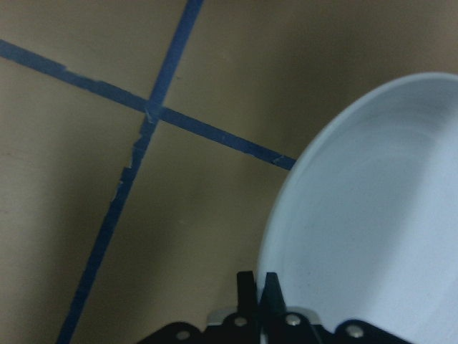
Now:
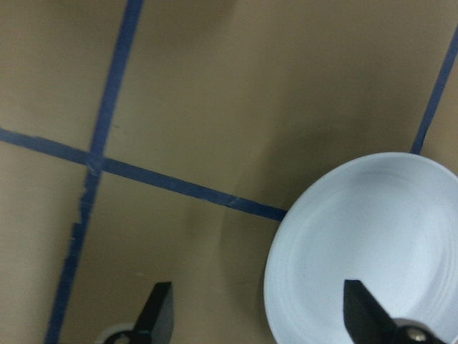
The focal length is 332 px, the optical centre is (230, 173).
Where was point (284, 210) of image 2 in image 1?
hidden
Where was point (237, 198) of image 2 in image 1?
[282, 155]
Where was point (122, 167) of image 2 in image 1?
[178, 117]
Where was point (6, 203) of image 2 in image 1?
[66, 143]
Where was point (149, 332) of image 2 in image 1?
on the gripper
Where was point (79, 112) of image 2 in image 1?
[142, 59]
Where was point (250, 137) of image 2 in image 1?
[299, 100]
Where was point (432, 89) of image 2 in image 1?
out of view
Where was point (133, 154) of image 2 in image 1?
[189, 106]
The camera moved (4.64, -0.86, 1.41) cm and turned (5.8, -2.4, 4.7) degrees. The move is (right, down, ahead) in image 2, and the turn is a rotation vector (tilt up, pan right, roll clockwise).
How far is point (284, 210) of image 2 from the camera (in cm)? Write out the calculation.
Match in image 1: hidden, so can't triangulate
Estimated depth: about 26.5 cm
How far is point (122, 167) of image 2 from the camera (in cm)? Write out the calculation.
Match in image 1: (178, 117)
Lens distortion: small
Corrected for the turn = (178, 117) rotated by (-5.8, 2.4, -4.7) degrees = (190, 155)
Parallax in x = 190 - 122 = 68 px
Pixels from centre = 190 - 230 = -40 px
Depth = (focal length * move right - pixels from centre * move ahead) / parallax = (332 * 4.64 - (-40) * 1.41) / 68 = (1540.48 - (-56.4)) / 68 = 1596.88 / 68 = 23.5 cm
